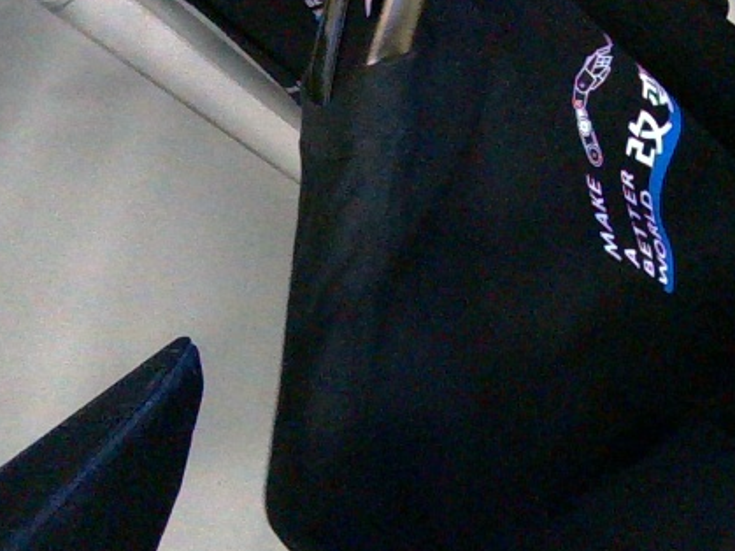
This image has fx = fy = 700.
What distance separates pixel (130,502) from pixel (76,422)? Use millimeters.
11 millimeters
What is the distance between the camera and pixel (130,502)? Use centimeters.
8.4 centimeters
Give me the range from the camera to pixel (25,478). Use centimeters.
7.4 centimeters
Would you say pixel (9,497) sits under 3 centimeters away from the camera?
no
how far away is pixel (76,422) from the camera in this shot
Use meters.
0.082 meters
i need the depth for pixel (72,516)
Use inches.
2.9 inches
